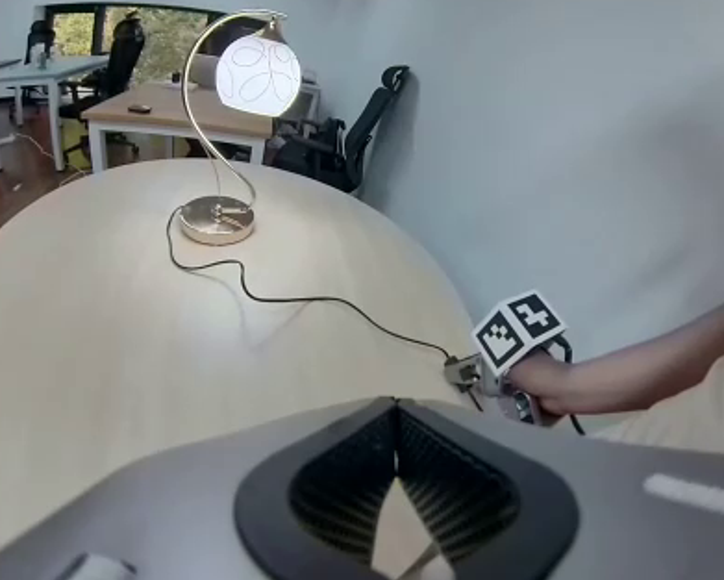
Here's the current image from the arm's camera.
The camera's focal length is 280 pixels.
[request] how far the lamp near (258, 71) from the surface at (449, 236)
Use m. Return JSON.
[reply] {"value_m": 0.935}
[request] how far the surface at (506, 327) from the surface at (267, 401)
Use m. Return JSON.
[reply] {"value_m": 0.297}
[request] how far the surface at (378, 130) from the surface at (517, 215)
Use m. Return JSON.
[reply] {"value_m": 1.286}
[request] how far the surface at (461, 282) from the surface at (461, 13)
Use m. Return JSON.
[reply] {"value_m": 1.301}
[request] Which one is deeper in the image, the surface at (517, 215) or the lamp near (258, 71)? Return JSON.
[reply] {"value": "surface at (517, 215)"}
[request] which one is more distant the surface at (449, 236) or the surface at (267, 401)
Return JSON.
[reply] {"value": "surface at (449, 236)"}
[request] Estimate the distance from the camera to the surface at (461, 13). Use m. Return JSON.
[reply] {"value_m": 0.924}
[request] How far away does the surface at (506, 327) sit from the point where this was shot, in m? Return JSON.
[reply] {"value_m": 0.288}
